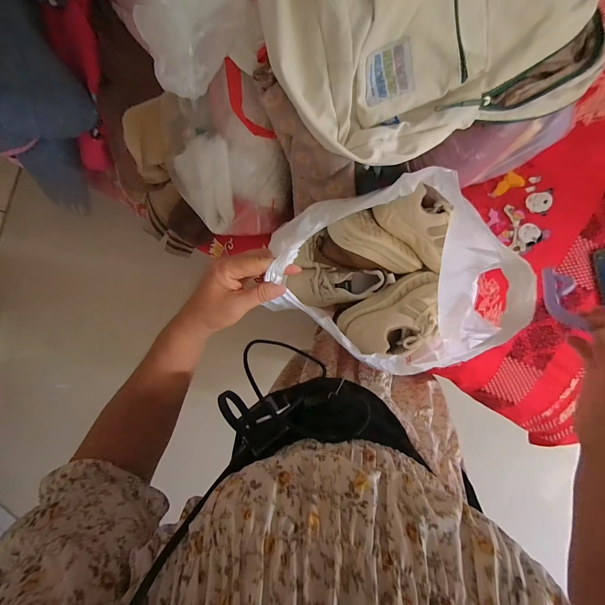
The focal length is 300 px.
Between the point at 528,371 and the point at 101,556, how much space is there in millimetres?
779

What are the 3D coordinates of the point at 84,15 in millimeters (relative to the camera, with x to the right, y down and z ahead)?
(-395, -521, 542)

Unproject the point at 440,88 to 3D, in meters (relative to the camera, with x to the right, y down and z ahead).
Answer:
(0.185, -0.286, 0.399)

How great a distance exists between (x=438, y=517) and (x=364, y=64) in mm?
469

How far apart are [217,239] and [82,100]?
379 mm

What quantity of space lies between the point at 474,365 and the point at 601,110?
0.588 m

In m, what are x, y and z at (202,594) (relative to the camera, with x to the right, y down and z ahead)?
(-0.056, 0.163, 0.167)

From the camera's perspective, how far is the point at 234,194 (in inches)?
24.85

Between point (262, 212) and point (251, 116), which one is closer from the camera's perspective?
point (251, 116)

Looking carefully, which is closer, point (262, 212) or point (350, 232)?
point (350, 232)

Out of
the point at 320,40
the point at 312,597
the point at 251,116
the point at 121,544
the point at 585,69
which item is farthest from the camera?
the point at 251,116

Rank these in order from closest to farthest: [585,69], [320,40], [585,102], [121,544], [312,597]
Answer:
1. [312,597]
2. [121,544]
3. [320,40]
4. [585,69]
5. [585,102]

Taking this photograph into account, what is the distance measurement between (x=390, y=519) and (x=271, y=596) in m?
0.083

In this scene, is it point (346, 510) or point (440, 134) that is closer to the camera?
point (346, 510)

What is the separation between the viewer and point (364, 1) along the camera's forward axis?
1.027 feet

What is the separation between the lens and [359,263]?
0.600 meters

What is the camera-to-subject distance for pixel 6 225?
1.414 m

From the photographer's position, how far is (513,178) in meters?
0.646

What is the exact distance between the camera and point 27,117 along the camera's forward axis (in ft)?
1.926

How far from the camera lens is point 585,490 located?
0.281 m

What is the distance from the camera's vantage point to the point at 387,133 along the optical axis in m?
0.416

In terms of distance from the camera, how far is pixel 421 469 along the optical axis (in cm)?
30.5

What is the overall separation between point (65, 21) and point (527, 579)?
95.5 cm
